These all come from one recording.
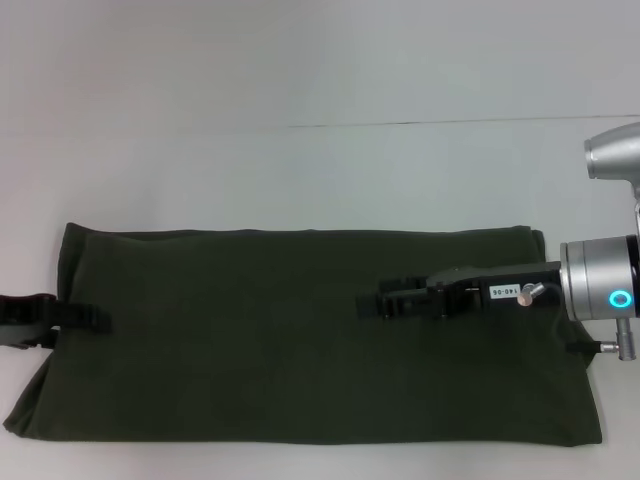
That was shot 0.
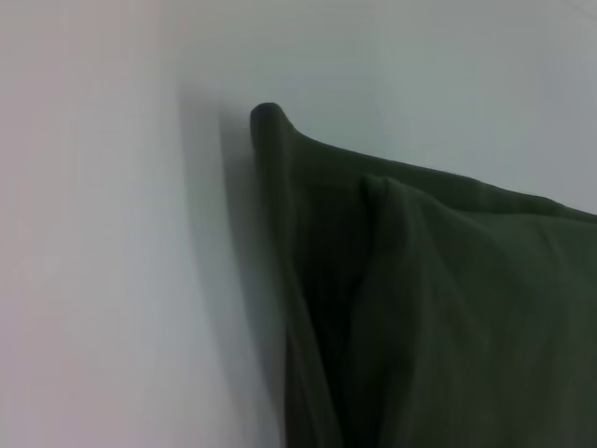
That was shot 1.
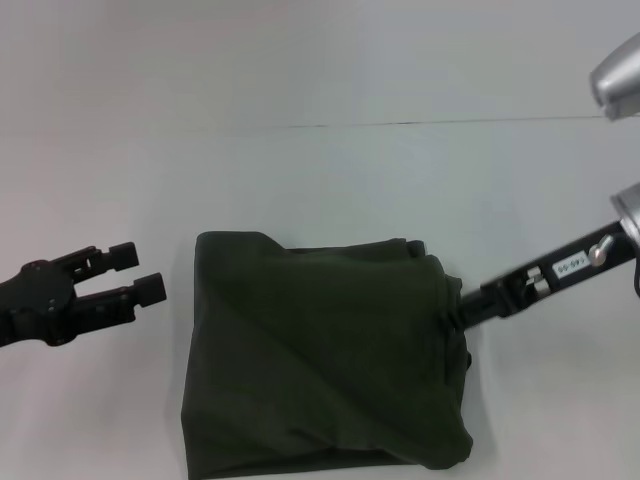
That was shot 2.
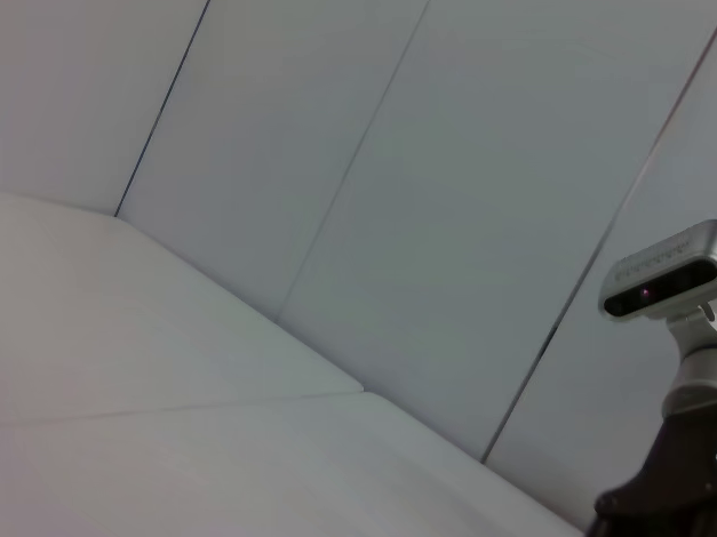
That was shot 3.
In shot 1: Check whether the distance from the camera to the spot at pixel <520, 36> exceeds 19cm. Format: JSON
{"result": true}
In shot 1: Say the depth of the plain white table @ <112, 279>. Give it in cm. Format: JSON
{"result_cm": 17.2}
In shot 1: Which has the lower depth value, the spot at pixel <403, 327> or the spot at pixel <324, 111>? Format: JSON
{"result": "spot at pixel <403, 327>"}
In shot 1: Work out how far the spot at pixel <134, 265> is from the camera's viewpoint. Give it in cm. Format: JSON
{"result_cm": 17.8}
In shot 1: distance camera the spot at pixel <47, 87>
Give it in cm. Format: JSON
{"result_cm": 18.0}
